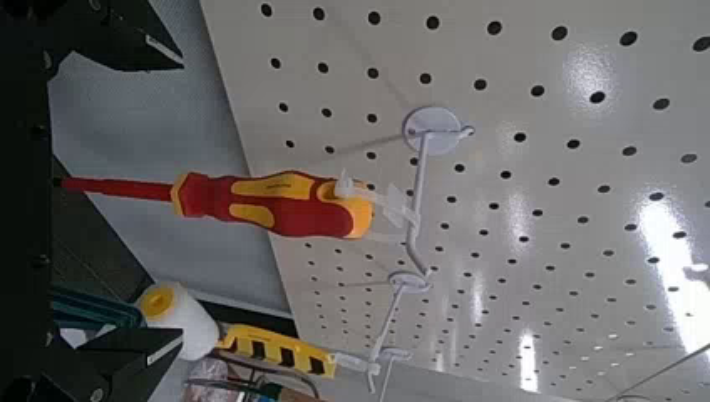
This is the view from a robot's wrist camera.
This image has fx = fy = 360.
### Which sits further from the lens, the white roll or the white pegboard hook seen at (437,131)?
The white roll

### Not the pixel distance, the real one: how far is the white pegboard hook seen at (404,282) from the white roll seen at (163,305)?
20.4 cm

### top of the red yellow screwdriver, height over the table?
12.3 cm

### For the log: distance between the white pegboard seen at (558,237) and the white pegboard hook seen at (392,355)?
29.0 cm

